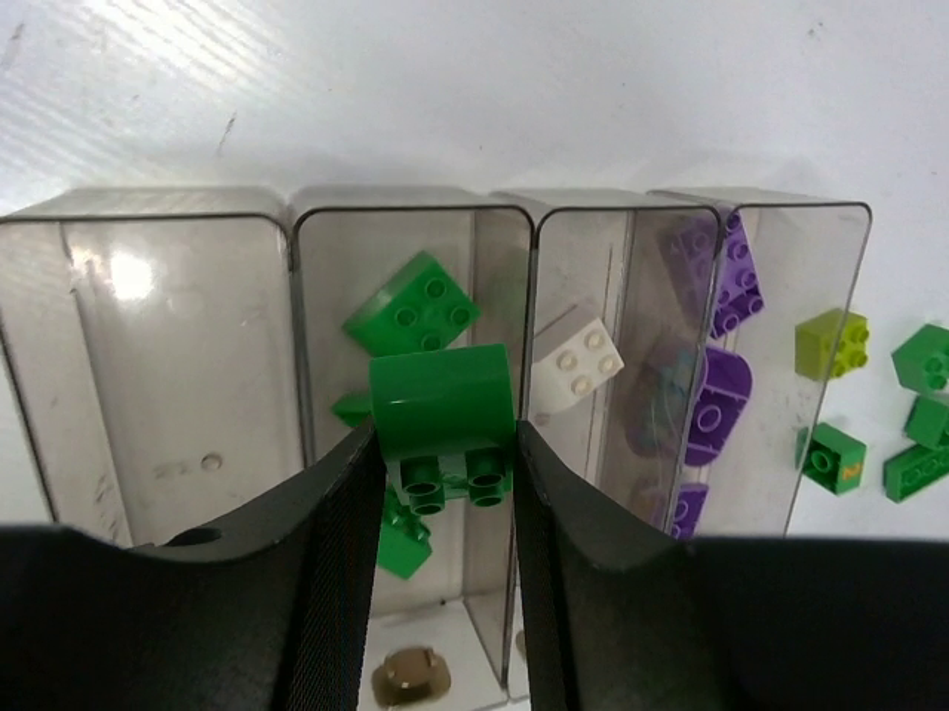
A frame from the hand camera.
Compared with the jaws, the green brick at x=420, y=311 is further to the left in the image.
Looking at the gripper, you'd find the white lego at x=574, y=351 off to the right in this shot.
the on-screen vertical direction for getting the dark green lego at x=835, y=455 to the green brick at x=420, y=311 is up
